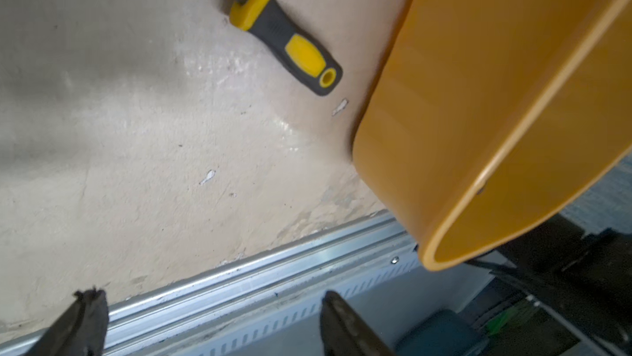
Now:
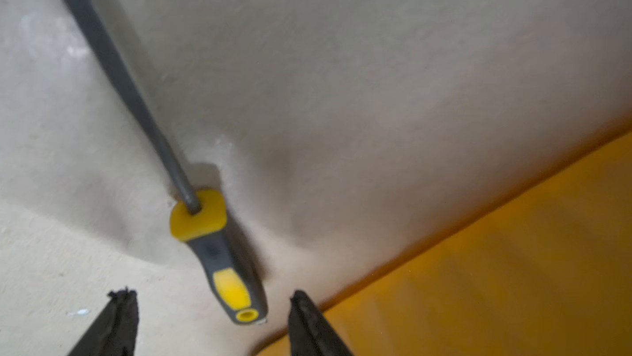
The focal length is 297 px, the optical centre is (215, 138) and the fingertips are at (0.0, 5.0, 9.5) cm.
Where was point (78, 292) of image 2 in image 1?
[199, 157]
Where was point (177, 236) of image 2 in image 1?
[240, 26]
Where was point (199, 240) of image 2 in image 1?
[258, 21]
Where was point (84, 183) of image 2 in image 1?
[158, 41]
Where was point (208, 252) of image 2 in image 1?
[271, 29]
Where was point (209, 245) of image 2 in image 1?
[269, 21]
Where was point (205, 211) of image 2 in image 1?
out of view
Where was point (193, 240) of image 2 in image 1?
[254, 25]
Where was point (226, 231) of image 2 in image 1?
[276, 1]
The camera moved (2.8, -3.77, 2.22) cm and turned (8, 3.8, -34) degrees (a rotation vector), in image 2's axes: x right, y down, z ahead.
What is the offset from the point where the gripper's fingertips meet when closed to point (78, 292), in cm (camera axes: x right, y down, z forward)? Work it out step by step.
In image 1: (199, 157)
Lens distortion: small
Without the rotation = (199, 157) rotated by (-8, -3.8, 34) degrees = (160, 179)
Parallax in y = 179 − 292 = -113 px
Pixels from centre = 179 − 138 = 41 px
Depth = (focal length × move down − pixels from centre × move ahead) ÷ parallax = (297 × (-3.77) − 41 × 2.22) ÷ (-113) = (-1119.69 − 91.02) ÷ (-113) = -1210.71 ÷ (-113) = 10.7 cm
Right of the camera ≈ -4.9 cm
Down from the camera ≈ 5.2 cm
From the fingertips = (right, down, depth) − fingertips = (-4.9, 5.2, 10.7) − (0.0, 5.0, 9.5) = (-4.9, 0.2, 1.2) cm
Between the fingers? maybe
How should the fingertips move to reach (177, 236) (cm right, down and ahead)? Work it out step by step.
In image 1: (240, 26)
Lens distortion: small, but non-square pixels can throw off triangulation
Estimated depth ≈ 8.2 cm
Right of the camera ≈ -1.1 cm
Down from the camera ≈ 2.5 cm
From the fingertips = (right, down, depth) − fingertips = (-1.1, 2.5, 8.2) − (0.0, 5.0, 9.5) = (-1.1, -2.5, -1.3) cm
Between the fingers? no
